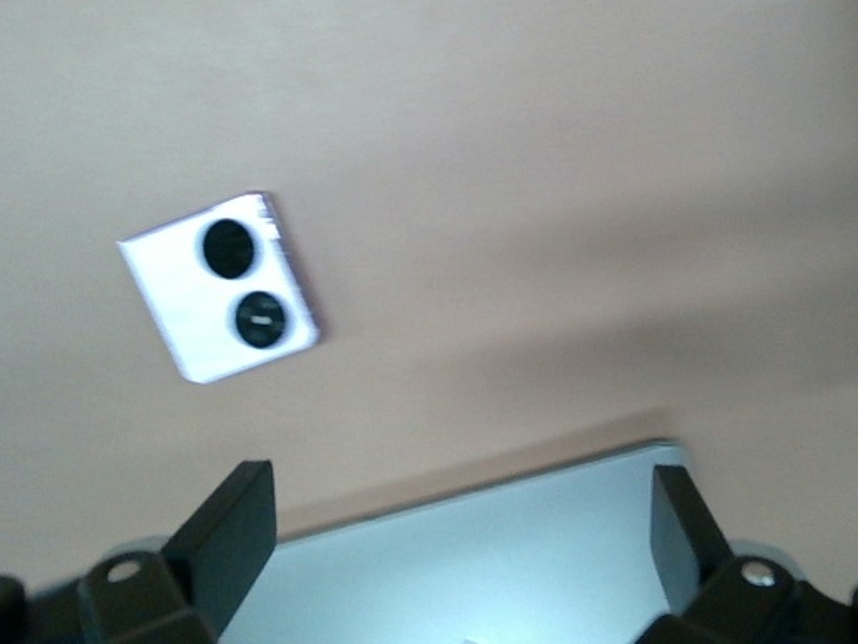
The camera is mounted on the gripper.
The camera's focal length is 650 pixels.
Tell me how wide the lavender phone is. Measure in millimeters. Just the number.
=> 82
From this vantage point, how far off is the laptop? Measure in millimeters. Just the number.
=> 372
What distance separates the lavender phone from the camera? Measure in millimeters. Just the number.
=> 338
